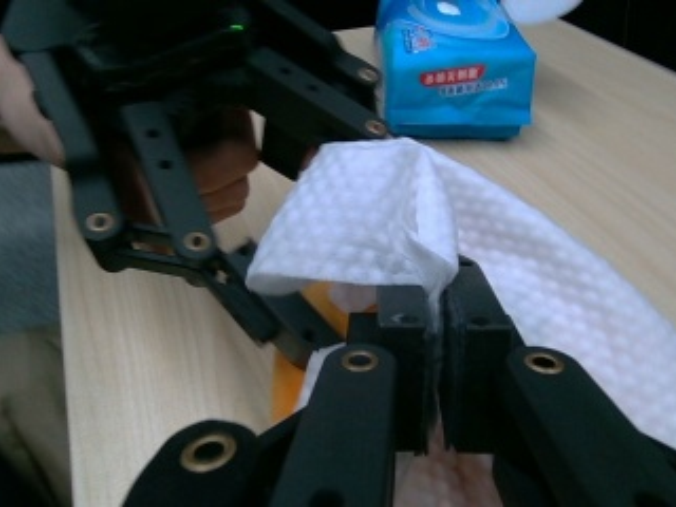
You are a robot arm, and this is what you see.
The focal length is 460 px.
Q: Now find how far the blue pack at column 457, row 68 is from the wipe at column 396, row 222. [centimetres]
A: Around 27.9 centimetres.
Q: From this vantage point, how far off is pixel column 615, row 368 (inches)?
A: Around 3.5 inches.
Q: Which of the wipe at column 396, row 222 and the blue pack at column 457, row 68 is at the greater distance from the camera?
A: The blue pack.
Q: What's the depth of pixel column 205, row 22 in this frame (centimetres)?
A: Around 14.7 centimetres.
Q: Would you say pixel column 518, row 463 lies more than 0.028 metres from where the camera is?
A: Yes.
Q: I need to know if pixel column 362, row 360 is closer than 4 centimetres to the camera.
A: No.
